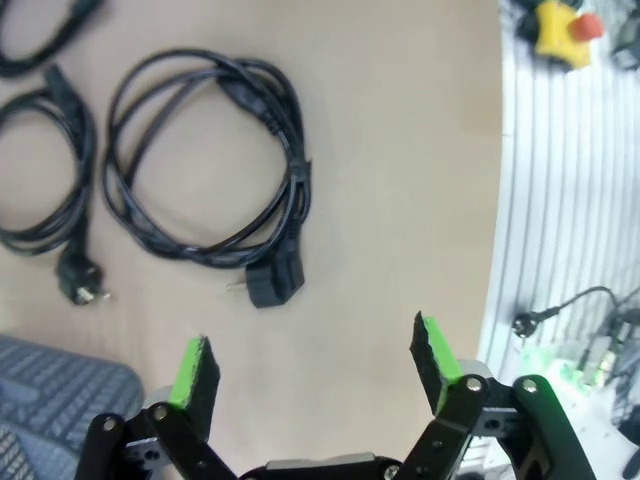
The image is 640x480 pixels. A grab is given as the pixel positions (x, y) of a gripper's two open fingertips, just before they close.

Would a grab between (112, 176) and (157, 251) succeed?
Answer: No

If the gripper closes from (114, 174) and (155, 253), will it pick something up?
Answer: No

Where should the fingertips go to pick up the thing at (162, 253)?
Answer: [[265, 161], [328, 161]]

